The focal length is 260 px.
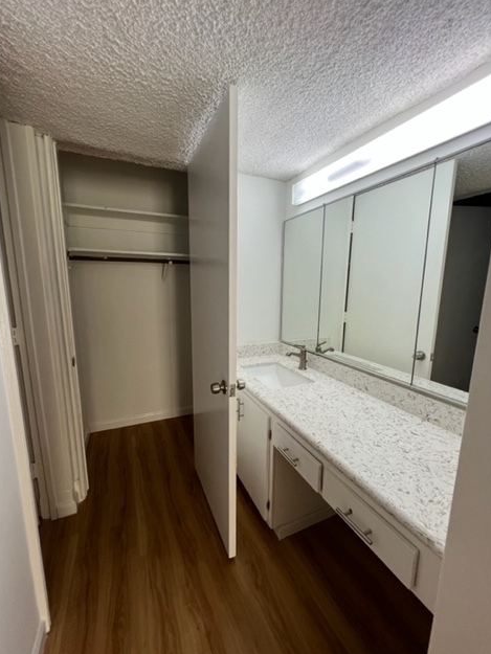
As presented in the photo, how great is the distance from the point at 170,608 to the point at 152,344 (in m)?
1.87

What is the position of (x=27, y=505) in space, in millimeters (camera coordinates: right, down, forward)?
(-815, 670, 978)

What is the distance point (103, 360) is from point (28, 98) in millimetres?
1841

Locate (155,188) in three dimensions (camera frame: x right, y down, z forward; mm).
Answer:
(-820, -1255, 2418)

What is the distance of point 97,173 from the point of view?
2228 millimetres

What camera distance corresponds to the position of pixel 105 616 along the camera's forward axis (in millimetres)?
1094

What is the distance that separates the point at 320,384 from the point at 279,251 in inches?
45.4

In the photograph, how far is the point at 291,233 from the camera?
2.14 meters

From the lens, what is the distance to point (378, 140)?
1365mm

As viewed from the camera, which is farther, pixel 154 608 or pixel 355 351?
pixel 355 351

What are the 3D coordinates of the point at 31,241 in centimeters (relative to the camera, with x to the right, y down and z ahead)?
(-111, -45, 138)

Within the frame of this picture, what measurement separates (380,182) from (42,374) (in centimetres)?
214

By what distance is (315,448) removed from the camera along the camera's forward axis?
1.04 metres

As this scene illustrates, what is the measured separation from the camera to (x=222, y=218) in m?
1.12

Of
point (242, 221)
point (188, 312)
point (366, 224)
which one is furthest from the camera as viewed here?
point (188, 312)

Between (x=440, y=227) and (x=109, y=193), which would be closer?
(x=440, y=227)

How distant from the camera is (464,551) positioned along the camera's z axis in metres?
0.48

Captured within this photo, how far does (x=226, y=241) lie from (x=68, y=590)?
1718mm

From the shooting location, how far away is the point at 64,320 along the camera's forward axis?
1.55 metres

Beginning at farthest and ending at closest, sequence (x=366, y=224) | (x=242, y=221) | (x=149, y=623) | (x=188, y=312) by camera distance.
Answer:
(x=188, y=312), (x=242, y=221), (x=366, y=224), (x=149, y=623)

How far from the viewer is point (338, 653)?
997mm

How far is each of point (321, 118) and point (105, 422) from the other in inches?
111
